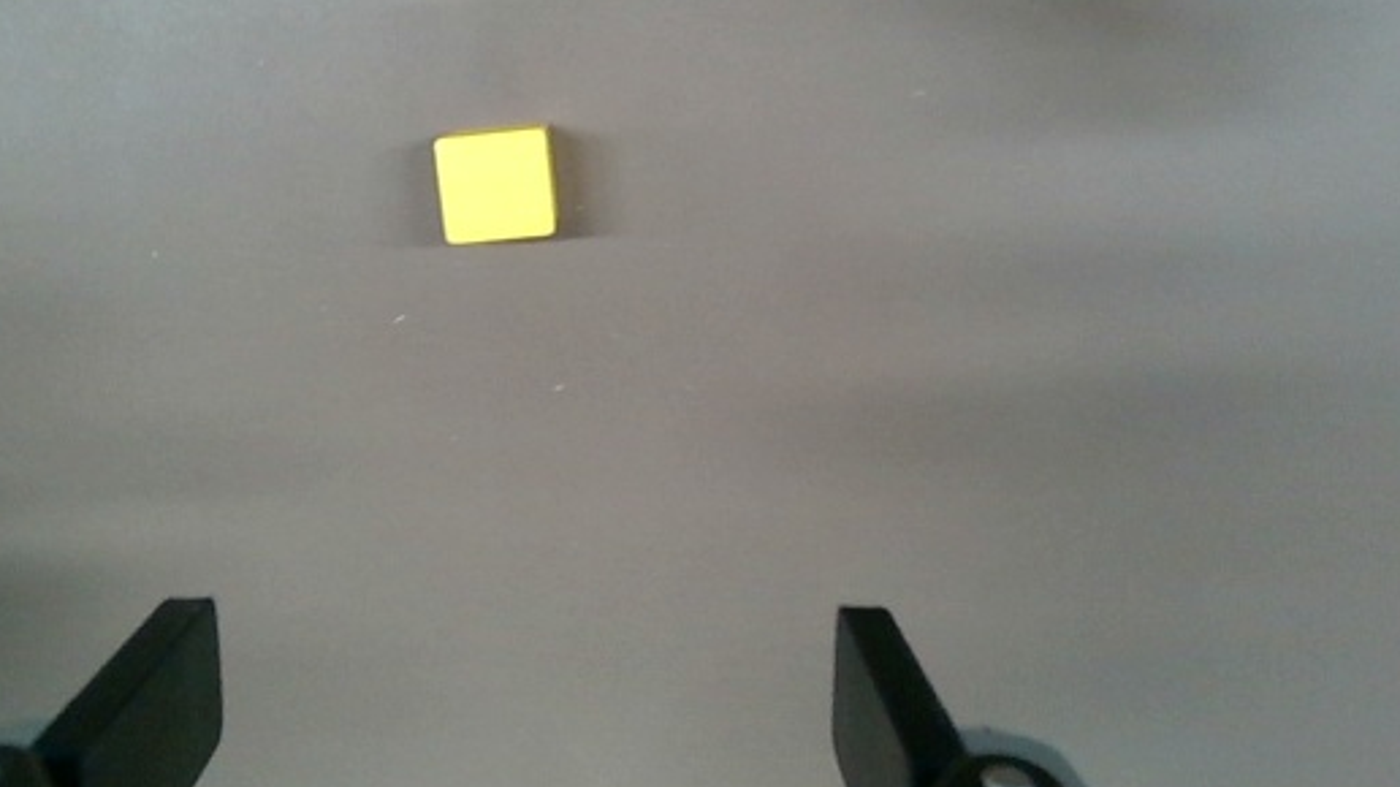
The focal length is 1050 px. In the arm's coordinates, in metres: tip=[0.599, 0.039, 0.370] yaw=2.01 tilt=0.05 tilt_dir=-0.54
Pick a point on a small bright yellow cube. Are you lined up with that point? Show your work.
Small bright yellow cube: at (495, 172)
Where the gripper would land: (608, 261)
Gap right in the image ~ -0.050 m
Gap up in the image ~ 0.050 m
Image right, in the arm's axes = (cos(yaw), sin(yaw)) = (cos(2.01), sin(2.01)) = (-0.425, 0.905)
Image up, in the arm's axes = (-sin(yaw), cos(yaw)) = (-0.905, -0.425)
Move = gap right * image right + gap up * image up = -0.050 * (-0.425, 0.905) + 0.050 * (-0.905, -0.425) = (-0.024, -0.067) m
New position = tip + move = (0.599, 0.039) + (-0.024, -0.067) = (0.575, -0.028) m
Distance to move = sqrt((-0.024)**2 + (-0.067)**2) = 0.071 m
Lined up (within 0.02 m)? 0.071 >= 0.02, so no
